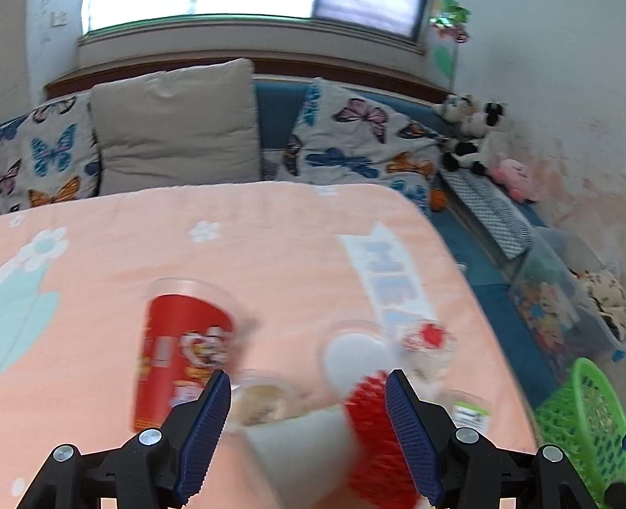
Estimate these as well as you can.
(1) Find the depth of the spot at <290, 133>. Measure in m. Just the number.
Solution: 1.132
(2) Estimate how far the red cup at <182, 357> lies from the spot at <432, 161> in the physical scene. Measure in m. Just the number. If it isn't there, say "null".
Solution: 1.232
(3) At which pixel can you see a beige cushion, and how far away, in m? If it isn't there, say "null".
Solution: <177, 128>, 0.928 m
